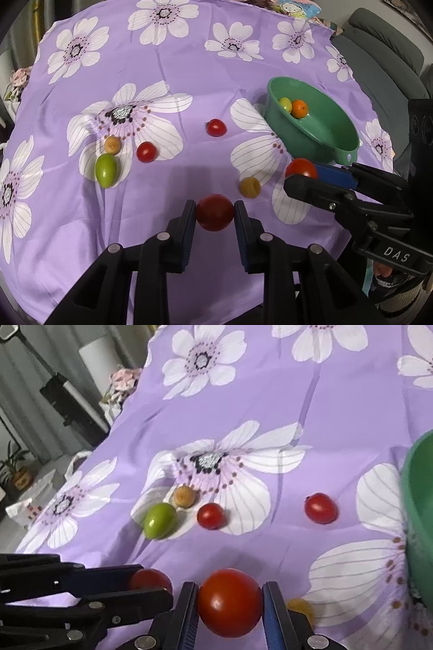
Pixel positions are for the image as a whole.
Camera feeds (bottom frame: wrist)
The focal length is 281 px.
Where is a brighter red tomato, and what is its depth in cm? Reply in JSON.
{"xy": [230, 602], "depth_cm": 10.5}
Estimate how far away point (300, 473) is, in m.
0.290
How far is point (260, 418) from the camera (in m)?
0.434
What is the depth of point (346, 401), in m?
0.395
